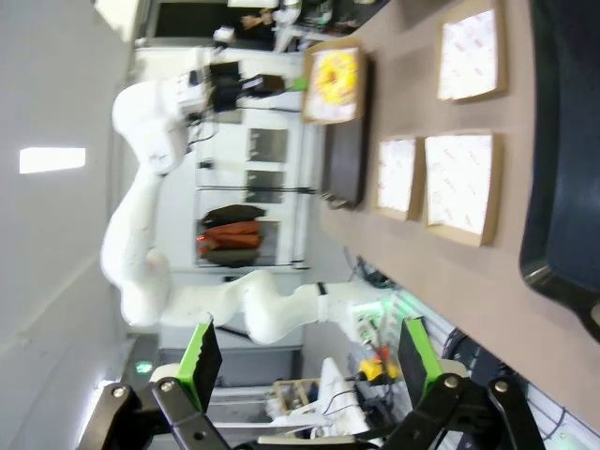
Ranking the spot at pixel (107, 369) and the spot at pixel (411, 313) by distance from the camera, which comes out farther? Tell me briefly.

The spot at pixel (107, 369) is farther.

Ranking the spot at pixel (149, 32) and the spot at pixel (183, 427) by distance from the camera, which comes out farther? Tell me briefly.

The spot at pixel (149, 32) is farther.

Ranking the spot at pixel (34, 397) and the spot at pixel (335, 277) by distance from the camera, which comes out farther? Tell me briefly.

The spot at pixel (335, 277) is farther.

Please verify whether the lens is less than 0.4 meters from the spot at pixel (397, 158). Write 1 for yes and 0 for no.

0

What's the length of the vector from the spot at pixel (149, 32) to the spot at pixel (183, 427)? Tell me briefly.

Best guess: 5.43 meters.

